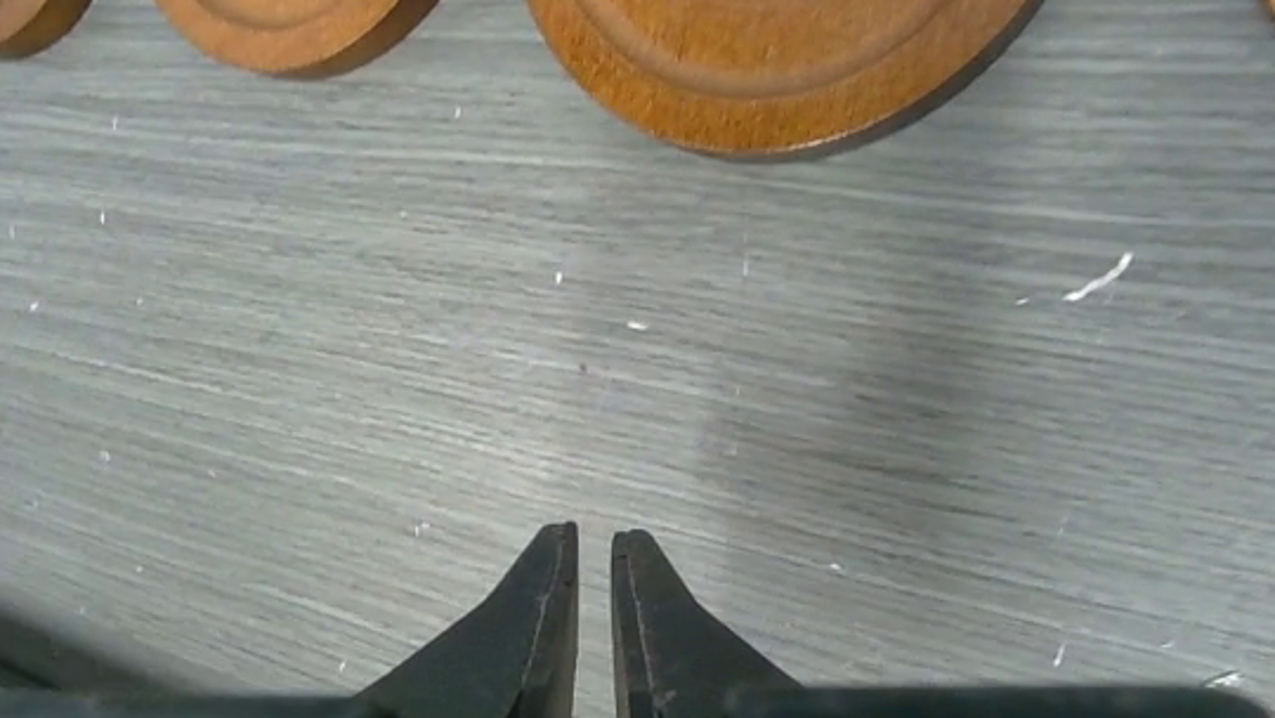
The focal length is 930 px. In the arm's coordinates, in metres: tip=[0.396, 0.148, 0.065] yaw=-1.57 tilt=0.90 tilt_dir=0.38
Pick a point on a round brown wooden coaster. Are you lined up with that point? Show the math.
Round brown wooden coaster: at (747, 3)
Where the gripper would land if it went straight down: (701, 505)
Gap right in the picture: about 0.014 m
Gap up in the picture: about 0.096 m
Picture right, in the arm's axes = (cos(yaw), sin(yaw)) = (cos(-1.57), sin(-1.57)) = (0.001, -1.000)
Picture up, in the arm's axes = (-sin(yaw), cos(yaw)) = (1.000, 0.001)
Move = gap right * picture right + gap up * picture up = 0.014 * (0.001, -1.000) + 0.096 * (1.000, 0.001) = (0.096, -0.014) m
Goal = tip + move = (0.396, 0.148) + (0.096, -0.014) = (0.492, 0.134) m
Distance to move = sqrt(0.096^2 + (-0.014)^2) = 0.097 m
Lined up (within 0.02 m)? 0.097 >= 0.02, so no
